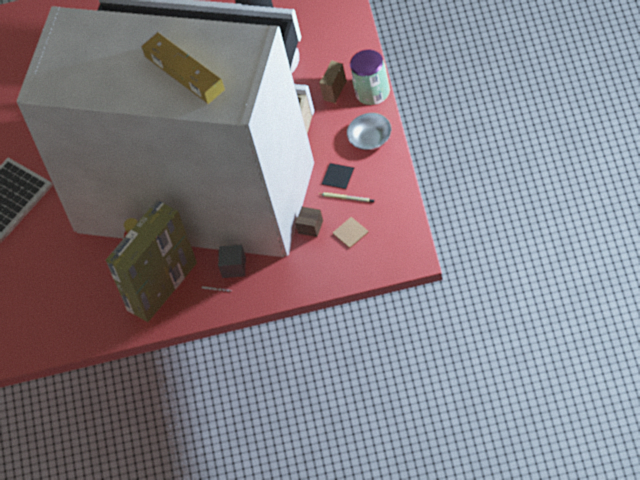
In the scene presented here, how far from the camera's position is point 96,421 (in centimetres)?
510.7

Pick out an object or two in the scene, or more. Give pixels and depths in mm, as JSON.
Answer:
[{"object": "box", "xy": [333, 81], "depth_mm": 4547}, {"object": "can", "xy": [369, 77], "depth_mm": 4490}]

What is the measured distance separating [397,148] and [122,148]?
64.6 centimetres

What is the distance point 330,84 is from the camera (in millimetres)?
4543

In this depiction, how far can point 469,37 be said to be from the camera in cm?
558.5

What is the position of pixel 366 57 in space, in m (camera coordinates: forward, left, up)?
(4.510, -0.100, 0.391)

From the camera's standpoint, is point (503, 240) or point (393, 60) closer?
point (503, 240)

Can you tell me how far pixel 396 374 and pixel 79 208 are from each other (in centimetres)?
101.8

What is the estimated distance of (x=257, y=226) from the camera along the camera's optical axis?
4.313 m

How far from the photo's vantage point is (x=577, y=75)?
5.464 m

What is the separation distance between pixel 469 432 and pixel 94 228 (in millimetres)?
1066

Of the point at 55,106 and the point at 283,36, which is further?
the point at 283,36

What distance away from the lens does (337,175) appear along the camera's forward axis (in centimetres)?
448.2

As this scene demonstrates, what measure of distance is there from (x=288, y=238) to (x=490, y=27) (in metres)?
1.432

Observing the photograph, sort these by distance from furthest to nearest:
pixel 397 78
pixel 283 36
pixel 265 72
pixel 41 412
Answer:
pixel 397 78 → pixel 41 412 → pixel 283 36 → pixel 265 72

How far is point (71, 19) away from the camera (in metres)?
4.219

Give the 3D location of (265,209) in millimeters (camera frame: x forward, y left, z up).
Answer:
(4249, 110, 62)

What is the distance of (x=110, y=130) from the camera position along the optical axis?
13.550 feet
